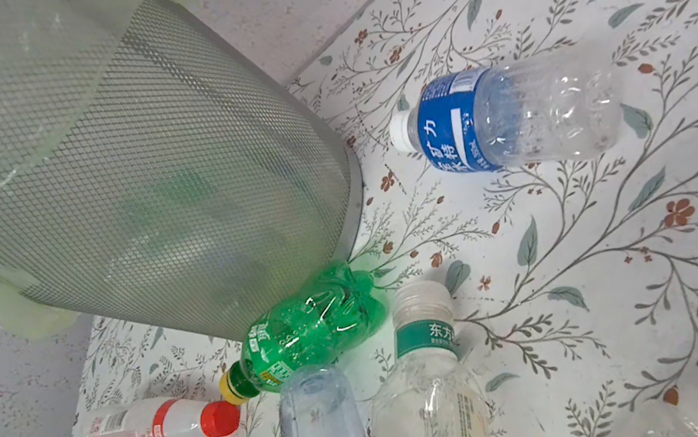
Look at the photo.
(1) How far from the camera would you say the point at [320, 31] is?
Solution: about 642 mm
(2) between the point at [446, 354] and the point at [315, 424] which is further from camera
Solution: the point at [315, 424]
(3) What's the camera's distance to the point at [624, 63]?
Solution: about 318 mm
